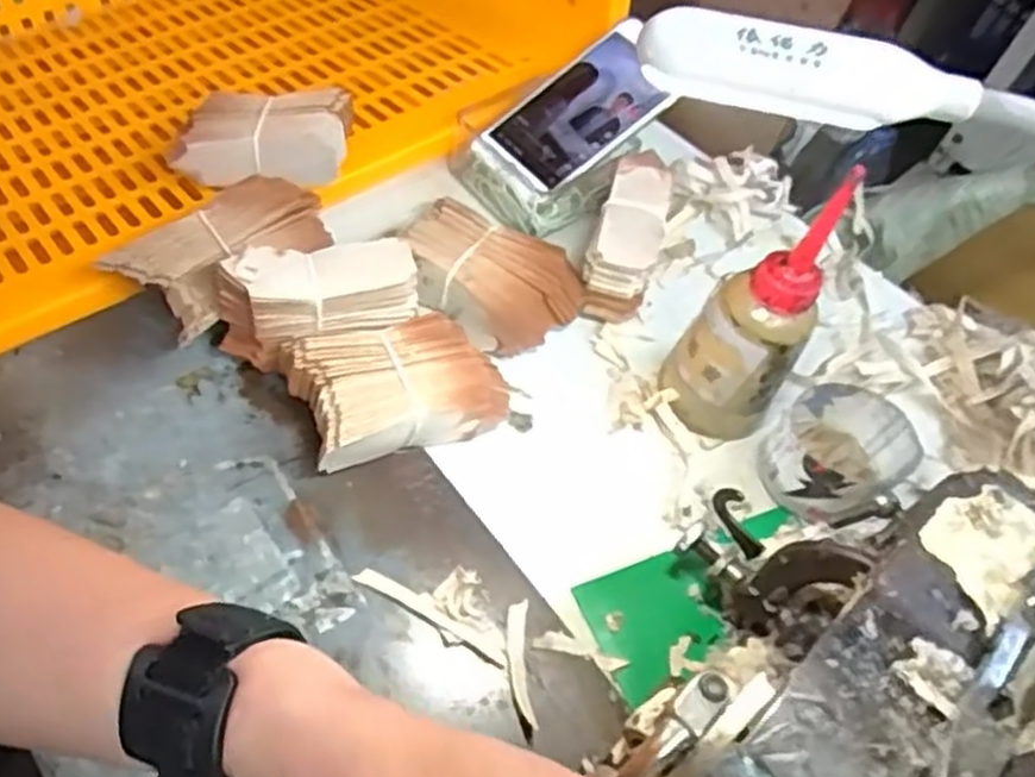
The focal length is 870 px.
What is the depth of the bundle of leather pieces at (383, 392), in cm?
51.4
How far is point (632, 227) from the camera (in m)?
0.56
